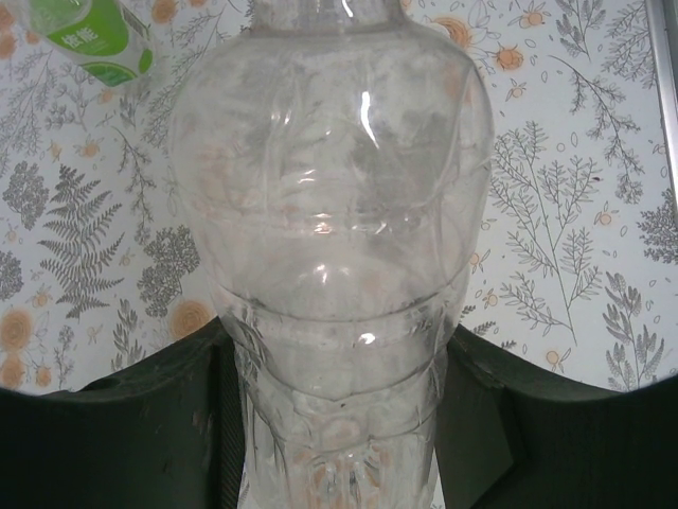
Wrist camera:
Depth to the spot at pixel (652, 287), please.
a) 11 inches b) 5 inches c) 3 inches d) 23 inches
a
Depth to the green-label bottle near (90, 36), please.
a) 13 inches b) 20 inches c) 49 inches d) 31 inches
a
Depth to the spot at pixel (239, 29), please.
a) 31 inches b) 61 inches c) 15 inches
c
